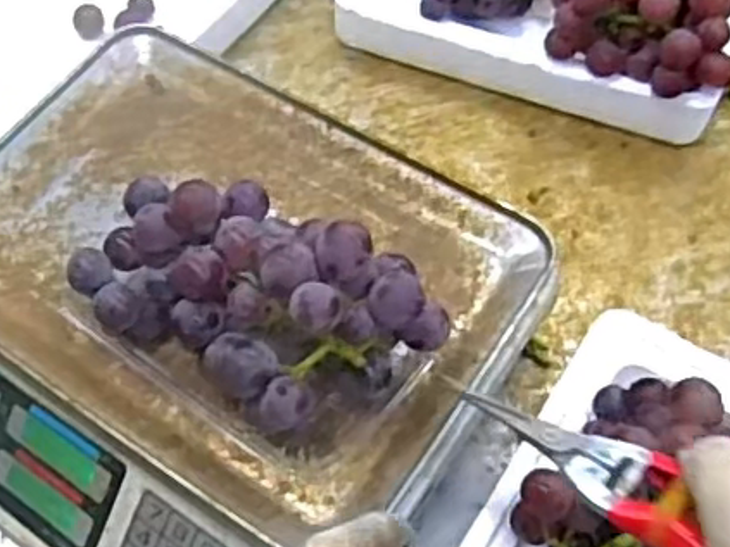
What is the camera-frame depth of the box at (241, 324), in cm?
50.5
